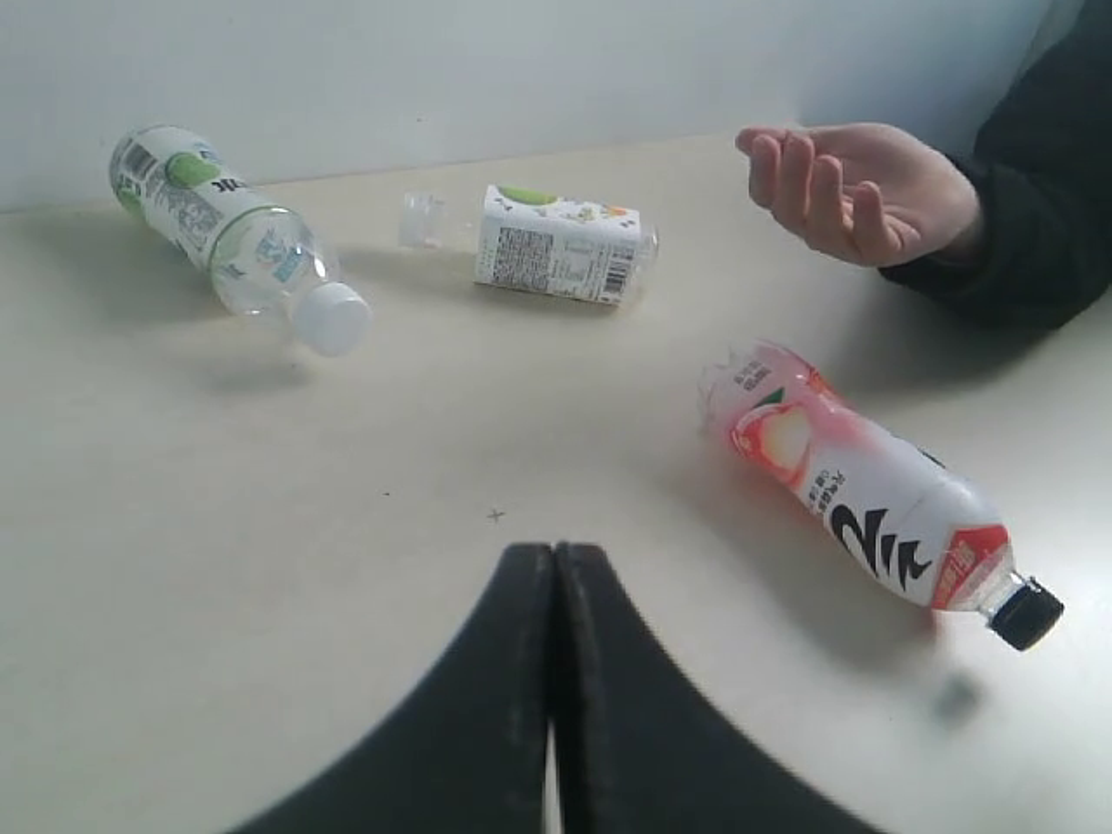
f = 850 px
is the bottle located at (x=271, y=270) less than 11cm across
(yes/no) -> Yes
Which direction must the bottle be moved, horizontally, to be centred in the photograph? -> Right
